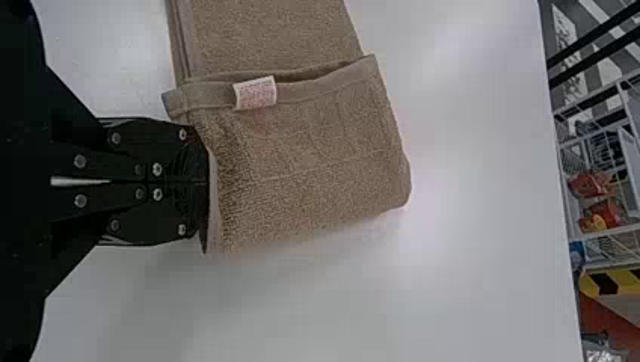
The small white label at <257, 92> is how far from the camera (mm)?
About 239 millimetres from the camera.
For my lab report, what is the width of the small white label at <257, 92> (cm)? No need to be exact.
Just about 2 centimetres.
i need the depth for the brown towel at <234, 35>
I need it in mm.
Depth: 272 millimetres.
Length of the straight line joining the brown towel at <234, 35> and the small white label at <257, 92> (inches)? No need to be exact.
The distance is about 3 inches.
